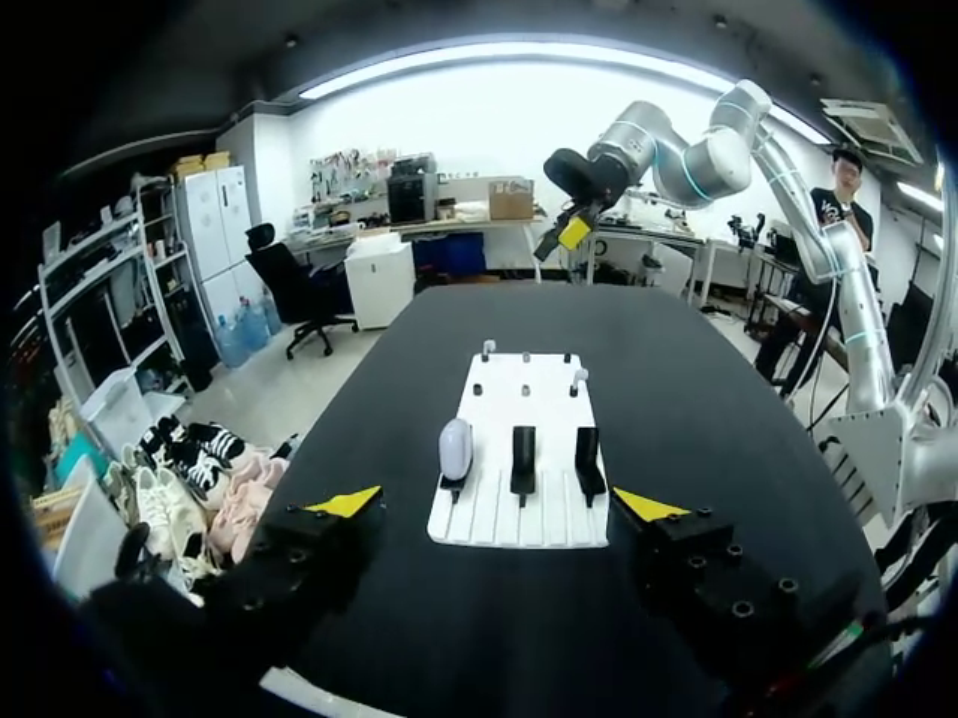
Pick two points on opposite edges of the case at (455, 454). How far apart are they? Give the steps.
Actual size ~ 5.5 cm
Opposite edges: (455, 418), (455, 480)
Size in pixels = 480 - 418 = 62 px
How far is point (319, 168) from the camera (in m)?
2.58
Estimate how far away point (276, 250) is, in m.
1.50
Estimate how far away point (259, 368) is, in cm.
203.6
